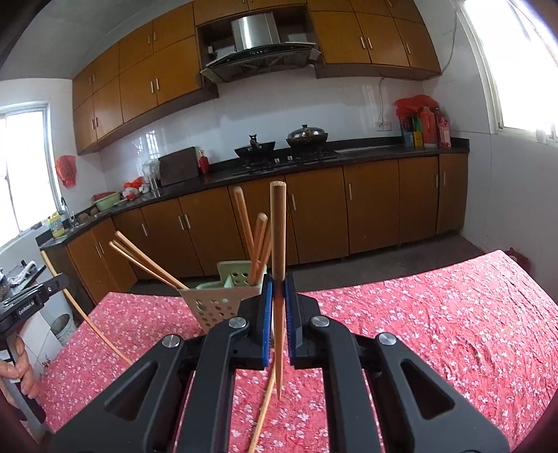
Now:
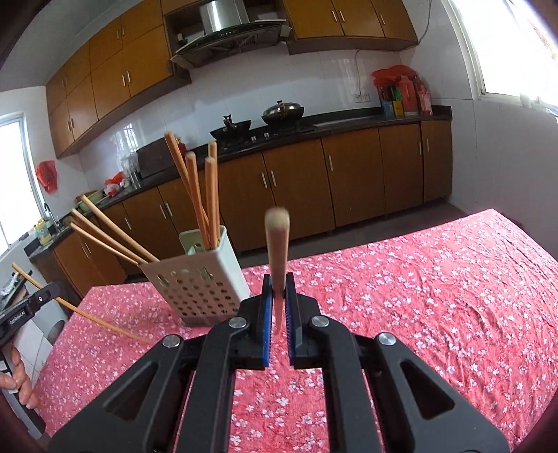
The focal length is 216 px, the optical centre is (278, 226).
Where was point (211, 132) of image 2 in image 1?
[235, 150]
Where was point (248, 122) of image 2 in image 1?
[273, 143]
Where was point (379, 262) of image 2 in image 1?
[394, 299]
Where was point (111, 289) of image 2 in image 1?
[131, 298]
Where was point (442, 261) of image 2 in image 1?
[449, 301]
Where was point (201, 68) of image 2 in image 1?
[229, 83]
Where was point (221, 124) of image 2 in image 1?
[246, 143]
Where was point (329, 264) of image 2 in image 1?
[349, 298]
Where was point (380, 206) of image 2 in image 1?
[394, 236]
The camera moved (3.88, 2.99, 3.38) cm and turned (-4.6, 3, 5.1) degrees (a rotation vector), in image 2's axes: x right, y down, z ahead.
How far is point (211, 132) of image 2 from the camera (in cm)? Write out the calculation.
In image 1: (235, 150)
Lens distortion: too large to triangulate
Estimated depth ≈ 140.0 cm
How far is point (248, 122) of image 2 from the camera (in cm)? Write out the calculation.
In image 1: (273, 143)
Lens distortion: too large to triangulate
Estimated depth ≈ 142.7 cm
